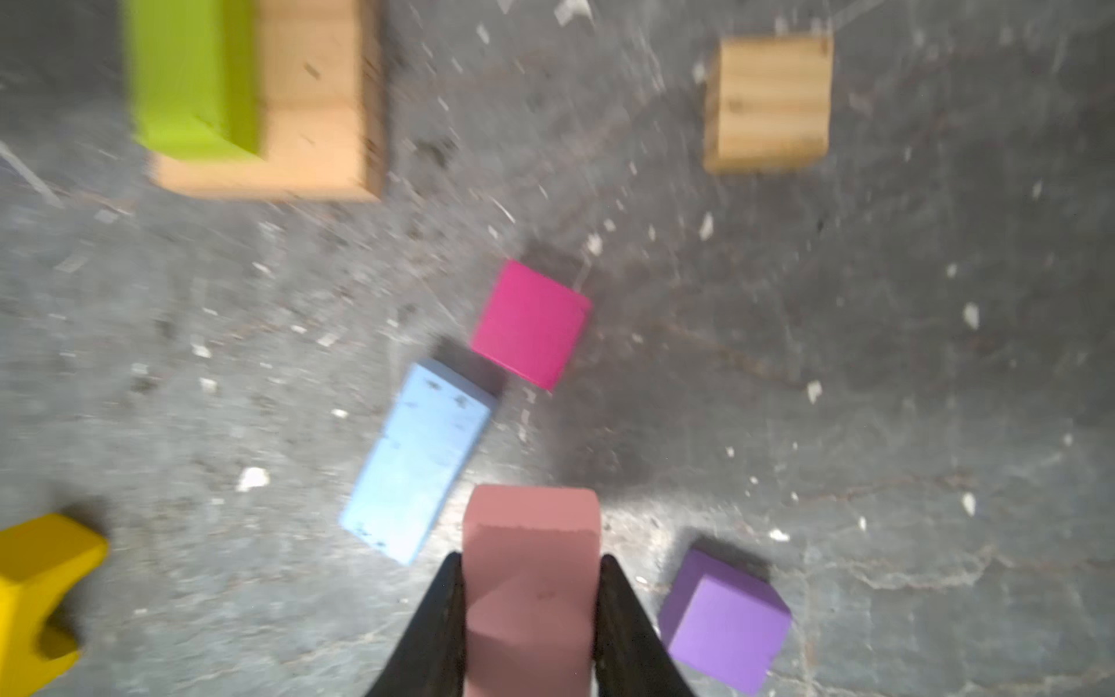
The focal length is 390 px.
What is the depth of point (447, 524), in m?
0.14
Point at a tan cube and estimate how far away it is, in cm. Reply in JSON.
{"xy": [770, 102], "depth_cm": 11.0}
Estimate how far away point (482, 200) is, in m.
0.14
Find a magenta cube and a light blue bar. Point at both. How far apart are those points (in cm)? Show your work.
Magenta cube: pixel (530, 326), depth ≈ 12.1 cm
Light blue bar: pixel (416, 459), depth ≈ 12.9 cm
Gap across the image ≈ 5.6 cm
Depth gap = 12.9 - 12.1 = 0.8 cm
Straight-line distance = √(gap across the image² + depth gap²) = √(5.6² + 0.8²) = 5.7 cm
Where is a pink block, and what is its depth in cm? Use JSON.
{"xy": [530, 603], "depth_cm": 8.1}
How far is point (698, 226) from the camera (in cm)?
12.8
